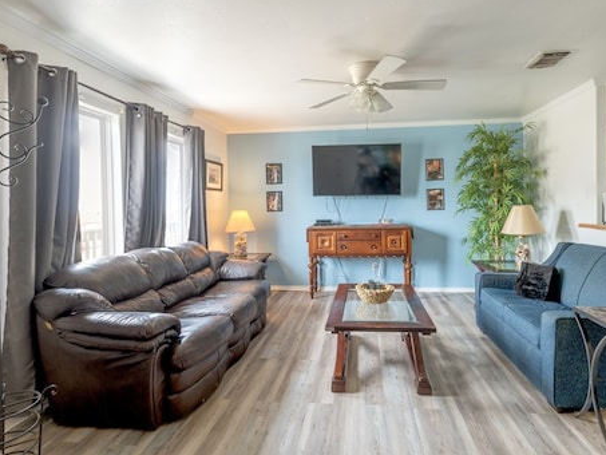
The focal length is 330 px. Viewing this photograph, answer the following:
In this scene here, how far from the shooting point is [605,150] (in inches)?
114

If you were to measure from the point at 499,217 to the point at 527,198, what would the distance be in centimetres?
46

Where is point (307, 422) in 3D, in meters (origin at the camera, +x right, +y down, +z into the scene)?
(0.04, 1.15, 2.07)

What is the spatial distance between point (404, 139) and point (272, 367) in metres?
3.51

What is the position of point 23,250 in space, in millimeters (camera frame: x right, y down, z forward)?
(-1607, 124, 2114)

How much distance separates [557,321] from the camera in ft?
6.32

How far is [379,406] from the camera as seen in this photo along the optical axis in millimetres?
2175

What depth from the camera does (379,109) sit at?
283 centimetres

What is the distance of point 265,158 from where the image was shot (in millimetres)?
5134

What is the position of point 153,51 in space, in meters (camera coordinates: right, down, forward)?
(-1.11, -1.33, 2.55)

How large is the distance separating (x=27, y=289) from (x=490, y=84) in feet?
13.1

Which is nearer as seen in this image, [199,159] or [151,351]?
[151,351]

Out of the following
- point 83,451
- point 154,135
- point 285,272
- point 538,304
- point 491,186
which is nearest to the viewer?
point 83,451

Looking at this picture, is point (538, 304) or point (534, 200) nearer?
point (538, 304)

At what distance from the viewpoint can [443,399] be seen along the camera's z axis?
221cm

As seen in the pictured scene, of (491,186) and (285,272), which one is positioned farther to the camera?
(285,272)

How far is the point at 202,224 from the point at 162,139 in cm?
114

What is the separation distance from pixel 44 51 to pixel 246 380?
2674mm

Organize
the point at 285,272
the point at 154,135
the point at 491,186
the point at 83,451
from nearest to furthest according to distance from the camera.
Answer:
the point at 83,451 → the point at 154,135 → the point at 491,186 → the point at 285,272

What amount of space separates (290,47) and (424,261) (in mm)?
3514

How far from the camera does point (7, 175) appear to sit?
212 cm

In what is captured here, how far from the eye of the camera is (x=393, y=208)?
188 inches

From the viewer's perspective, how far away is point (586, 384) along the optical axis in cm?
193
